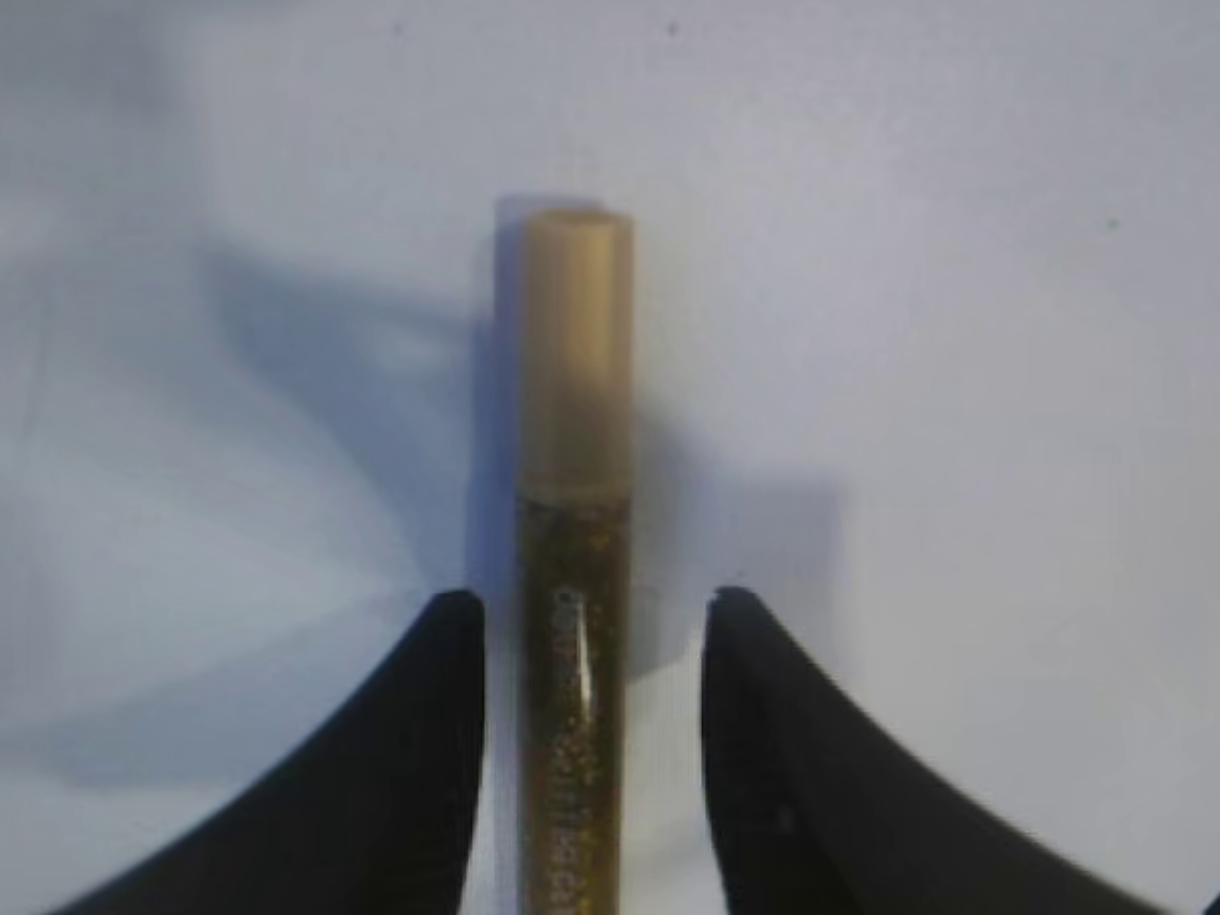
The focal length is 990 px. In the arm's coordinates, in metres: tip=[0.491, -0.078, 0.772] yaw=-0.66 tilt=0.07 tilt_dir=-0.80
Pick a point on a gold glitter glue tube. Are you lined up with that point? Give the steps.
Gold glitter glue tube: pixel (571, 554)
Where the gripper would land: (596, 658)
Error right in the picture ≈ -0.003 m
Error up in the picture ≈ 0.017 m
Picture right, in the arm's axes = (cos(yaw), sin(yaw)) = (cos(-0.66), sin(-0.66)) = (0.790, -0.613)
Picture up, in the arm's axes = (-sin(yaw), cos(yaw)) = (0.613, 0.790)
Move = error right * picture right + error up * picture up = -0.003 * (0.790, -0.613) + 0.017 * (0.613, 0.790) = (0.008, 0.015) m
Target = tip + move = (0.491, -0.078) + (0.008, 0.015) = (0.499, -0.063) m
Length of the move = sqrt(0.008^2 + 0.015^2) = 0.017 m
Lined up (within 0.02 m)? 0.017 < 0.02, so yes
